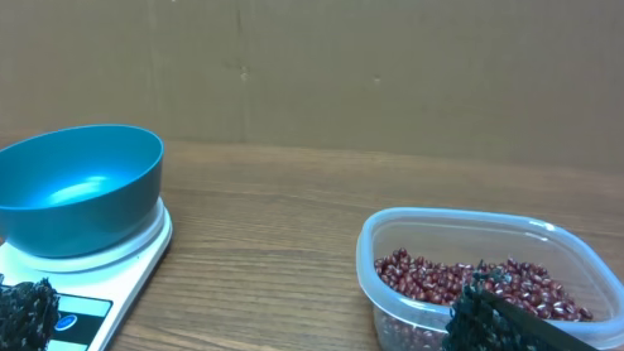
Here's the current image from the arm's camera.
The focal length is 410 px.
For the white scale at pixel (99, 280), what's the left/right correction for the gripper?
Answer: Estimate: 5.2 inches left.
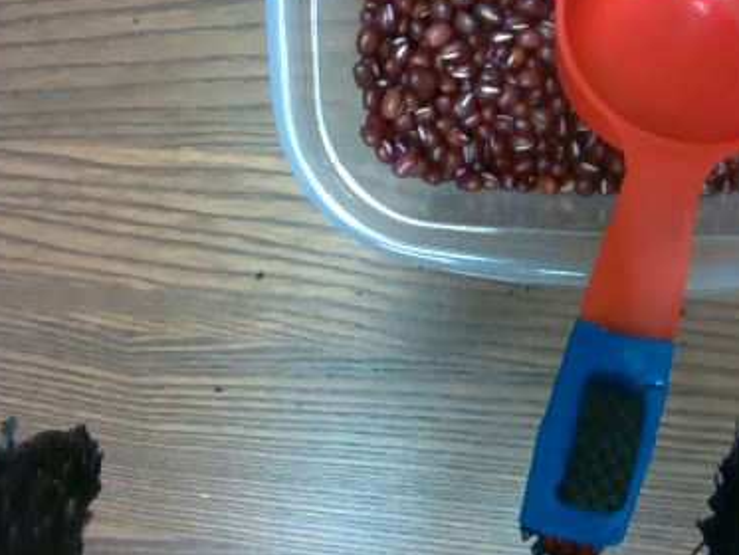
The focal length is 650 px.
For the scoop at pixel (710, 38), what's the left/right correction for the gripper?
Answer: Estimate: 2.9 inches right.
